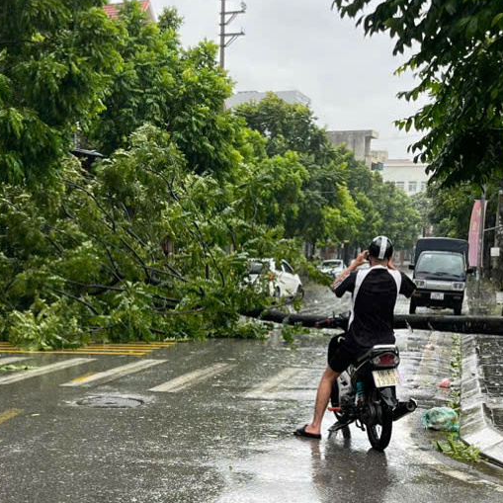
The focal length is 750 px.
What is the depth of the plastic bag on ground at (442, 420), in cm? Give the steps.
Opposite edges: (421, 417), (459, 420)
Actual size: about 37.4 cm
Size in pixels = sqrt((459 - 421)^2 + (420 - 417)^2) = 38 px
Depth = focal length * actual size / size in pixels = 750 * 37.4 / 38 = 738.2 cm
